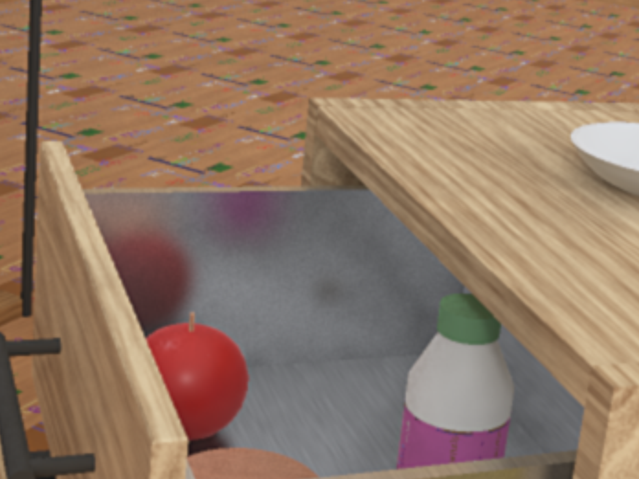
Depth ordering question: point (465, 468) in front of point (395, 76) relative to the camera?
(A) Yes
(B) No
A
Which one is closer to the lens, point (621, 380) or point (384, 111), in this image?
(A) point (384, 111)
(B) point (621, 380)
B
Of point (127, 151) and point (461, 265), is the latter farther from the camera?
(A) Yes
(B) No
B
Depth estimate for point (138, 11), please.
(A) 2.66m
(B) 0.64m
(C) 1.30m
A
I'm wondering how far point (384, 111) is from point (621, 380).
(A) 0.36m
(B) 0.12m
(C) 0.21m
A
